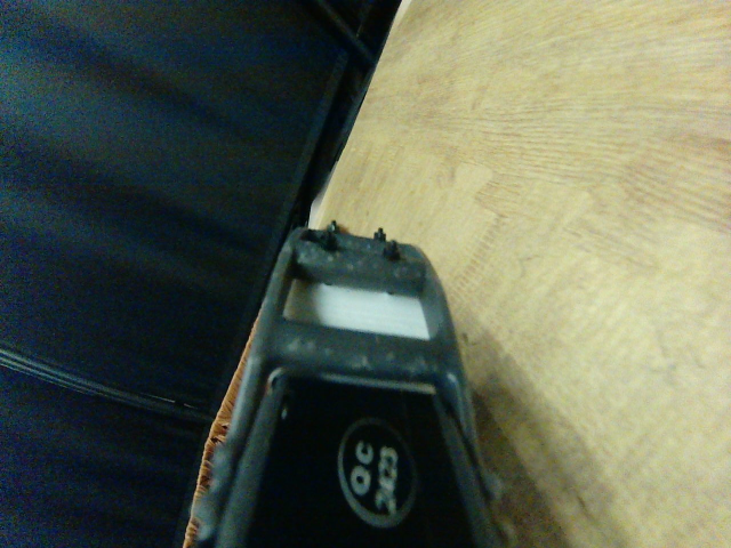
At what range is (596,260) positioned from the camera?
0.124 metres

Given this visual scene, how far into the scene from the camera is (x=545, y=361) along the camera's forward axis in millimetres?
127

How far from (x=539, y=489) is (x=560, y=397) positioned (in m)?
0.031

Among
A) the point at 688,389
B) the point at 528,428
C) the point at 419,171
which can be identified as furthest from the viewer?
the point at 419,171

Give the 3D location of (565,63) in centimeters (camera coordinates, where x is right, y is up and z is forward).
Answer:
(12.0, 9.7, 17.4)

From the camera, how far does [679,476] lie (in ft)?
0.274

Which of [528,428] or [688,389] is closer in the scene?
[688,389]

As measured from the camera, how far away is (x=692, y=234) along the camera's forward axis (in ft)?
0.330

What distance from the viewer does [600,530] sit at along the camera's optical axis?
3.70 inches

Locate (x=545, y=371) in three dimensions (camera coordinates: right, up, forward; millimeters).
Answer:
(78, -47, 126)

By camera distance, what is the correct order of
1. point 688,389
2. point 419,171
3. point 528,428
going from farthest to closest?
1. point 419,171
2. point 528,428
3. point 688,389

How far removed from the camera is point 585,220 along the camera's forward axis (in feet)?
0.438

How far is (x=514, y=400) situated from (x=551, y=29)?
20.8 cm

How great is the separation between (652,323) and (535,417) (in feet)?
0.167

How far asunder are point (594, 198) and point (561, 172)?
0.023 meters

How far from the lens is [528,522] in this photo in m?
0.112

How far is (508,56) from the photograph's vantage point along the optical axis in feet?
0.733

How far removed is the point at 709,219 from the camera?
98mm

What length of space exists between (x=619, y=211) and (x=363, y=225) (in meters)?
0.241

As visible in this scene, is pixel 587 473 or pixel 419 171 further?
pixel 419 171

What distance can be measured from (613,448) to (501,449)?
0.041 m

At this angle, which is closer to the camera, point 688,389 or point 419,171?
point 688,389

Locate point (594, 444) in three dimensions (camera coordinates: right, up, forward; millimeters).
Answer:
(80, -62, 104)
